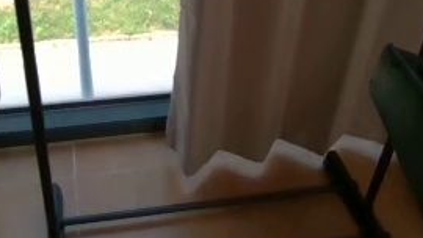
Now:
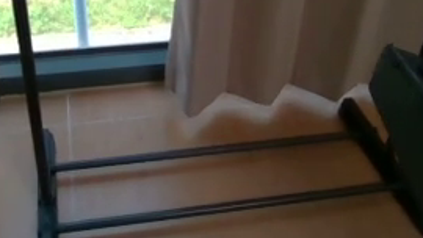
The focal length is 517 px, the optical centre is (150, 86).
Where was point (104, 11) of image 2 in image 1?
[104, 17]
